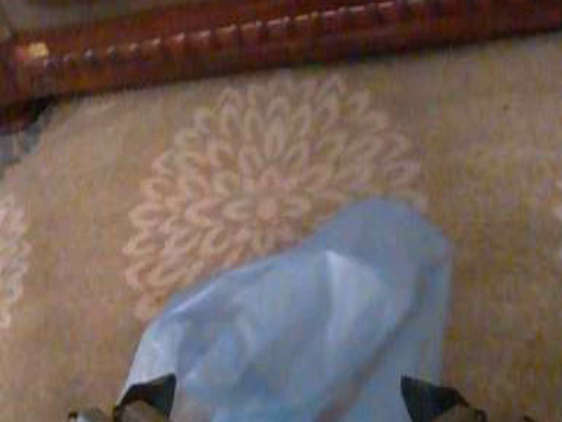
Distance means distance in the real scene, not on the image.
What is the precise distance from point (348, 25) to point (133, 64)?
0.339 metres

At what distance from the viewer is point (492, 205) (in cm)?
63.4

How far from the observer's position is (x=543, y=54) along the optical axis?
28.86 inches

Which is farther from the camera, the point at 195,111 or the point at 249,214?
the point at 195,111

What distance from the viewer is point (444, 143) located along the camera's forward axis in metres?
0.693

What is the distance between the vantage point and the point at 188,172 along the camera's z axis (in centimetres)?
76.6

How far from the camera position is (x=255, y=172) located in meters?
0.738

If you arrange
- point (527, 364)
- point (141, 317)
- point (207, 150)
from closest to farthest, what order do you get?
point (527, 364) → point (141, 317) → point (207, 150)

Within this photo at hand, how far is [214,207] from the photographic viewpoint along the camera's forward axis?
724 millimetres

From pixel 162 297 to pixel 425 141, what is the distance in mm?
416

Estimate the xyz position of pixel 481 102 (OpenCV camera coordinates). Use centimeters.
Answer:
(29.4, -11.9, 71.5)

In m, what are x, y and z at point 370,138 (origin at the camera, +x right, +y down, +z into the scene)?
(0.134, -0.080, 0.723)

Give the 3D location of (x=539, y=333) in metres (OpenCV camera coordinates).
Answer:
(0.293, 0.105, 0.545)

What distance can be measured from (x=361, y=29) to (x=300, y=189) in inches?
7.52

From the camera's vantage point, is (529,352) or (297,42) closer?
(529,352)

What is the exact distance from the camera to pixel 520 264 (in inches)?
23.19

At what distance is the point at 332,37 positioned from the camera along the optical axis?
0.695m

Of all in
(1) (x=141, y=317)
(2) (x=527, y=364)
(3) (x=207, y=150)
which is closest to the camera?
(2) (x=527, y=364)

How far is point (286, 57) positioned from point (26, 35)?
0.415 metres

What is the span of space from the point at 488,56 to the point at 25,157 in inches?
32.03

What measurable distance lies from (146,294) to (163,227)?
89 mm

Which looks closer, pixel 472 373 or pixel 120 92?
pixel 472 373

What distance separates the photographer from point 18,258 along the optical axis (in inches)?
29.56
